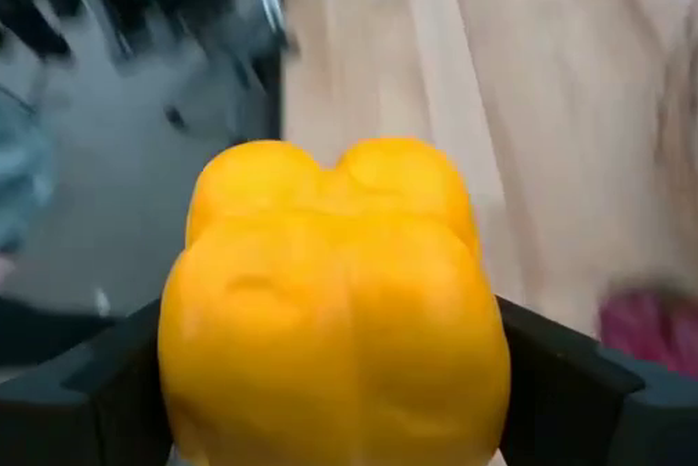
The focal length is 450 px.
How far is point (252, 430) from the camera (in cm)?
7.2
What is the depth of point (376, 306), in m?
0.070
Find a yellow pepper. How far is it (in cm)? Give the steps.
Pixel: (336, 354)
Edge pixels: (163, 304), (495, 304)
Apparent span = 495 − 163 = 332 px
Actual span ≈ 5.6 cm
Distance = focal length × actual span ÷ apparent span = 450 × 5.6 ÷ 332 = 7.6 cm
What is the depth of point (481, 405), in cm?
7.3
